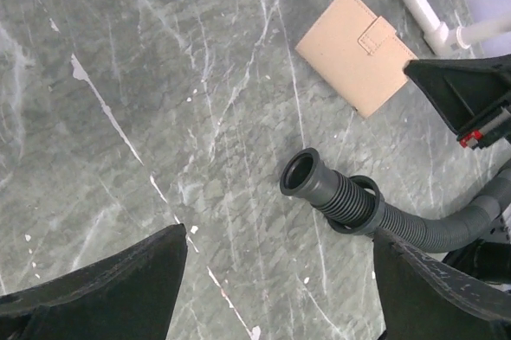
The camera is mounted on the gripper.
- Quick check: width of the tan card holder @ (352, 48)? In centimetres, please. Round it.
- 10 centimetres
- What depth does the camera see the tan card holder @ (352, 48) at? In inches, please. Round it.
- 14 inches
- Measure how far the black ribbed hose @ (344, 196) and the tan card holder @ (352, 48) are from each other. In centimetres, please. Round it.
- 15 centimetres
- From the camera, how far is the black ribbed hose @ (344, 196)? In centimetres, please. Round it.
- 39 centimetres
